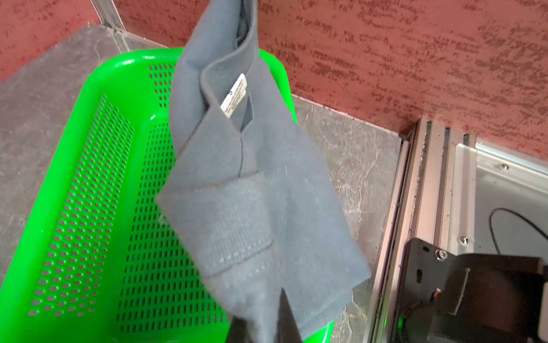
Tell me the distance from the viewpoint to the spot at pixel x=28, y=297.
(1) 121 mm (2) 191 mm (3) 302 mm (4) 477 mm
2

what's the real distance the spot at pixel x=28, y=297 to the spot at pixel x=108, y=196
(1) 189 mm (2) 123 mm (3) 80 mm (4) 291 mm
2

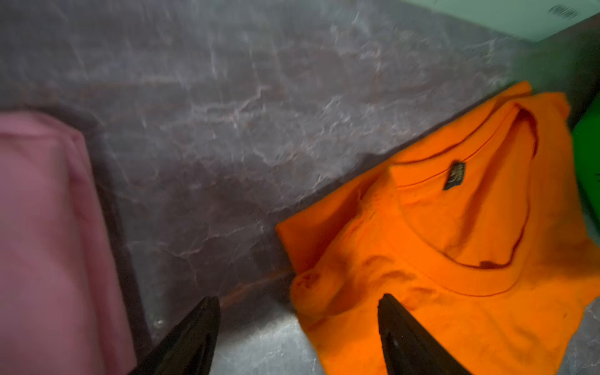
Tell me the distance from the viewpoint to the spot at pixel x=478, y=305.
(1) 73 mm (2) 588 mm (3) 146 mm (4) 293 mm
3

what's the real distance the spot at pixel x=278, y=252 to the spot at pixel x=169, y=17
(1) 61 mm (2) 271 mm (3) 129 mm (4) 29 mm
3

